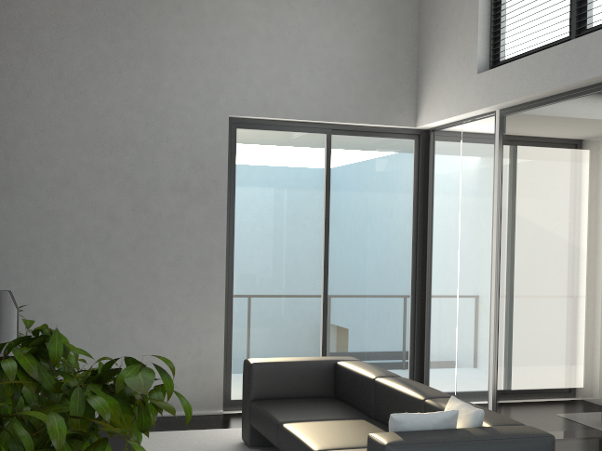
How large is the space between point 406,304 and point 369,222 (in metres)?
0.89

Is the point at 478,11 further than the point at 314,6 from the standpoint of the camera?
No

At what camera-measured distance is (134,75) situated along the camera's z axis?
7.21 metres

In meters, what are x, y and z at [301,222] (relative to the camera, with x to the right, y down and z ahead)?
(0.00, -0.03, 7.77)

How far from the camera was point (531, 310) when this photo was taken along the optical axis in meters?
6.36

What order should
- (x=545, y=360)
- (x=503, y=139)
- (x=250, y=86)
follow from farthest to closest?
(x=250, y=86)
(x=503, y=139)
(x=545, y=360)

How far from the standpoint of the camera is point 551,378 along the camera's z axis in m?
6.10

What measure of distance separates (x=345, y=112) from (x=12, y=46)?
9.89 feet

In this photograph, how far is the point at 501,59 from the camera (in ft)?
22.7

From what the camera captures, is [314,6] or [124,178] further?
[314,6]

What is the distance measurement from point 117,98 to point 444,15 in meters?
3.02

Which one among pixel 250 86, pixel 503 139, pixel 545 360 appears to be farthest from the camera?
pixel 250 86

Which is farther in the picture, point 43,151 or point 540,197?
point 43,151

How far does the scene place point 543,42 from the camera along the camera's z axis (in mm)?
6350

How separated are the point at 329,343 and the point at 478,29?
3.15 metres

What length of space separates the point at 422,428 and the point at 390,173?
4.29 metres

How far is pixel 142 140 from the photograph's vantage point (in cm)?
723

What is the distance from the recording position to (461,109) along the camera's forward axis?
23.6ft

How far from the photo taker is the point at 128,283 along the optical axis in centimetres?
717

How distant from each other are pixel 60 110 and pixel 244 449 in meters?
3.25

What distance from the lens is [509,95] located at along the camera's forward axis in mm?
6476

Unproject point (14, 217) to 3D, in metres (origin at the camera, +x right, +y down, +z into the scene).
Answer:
(-2.41, -0.07, 6.89)

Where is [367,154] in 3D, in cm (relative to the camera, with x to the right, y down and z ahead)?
(64, -68, 802)
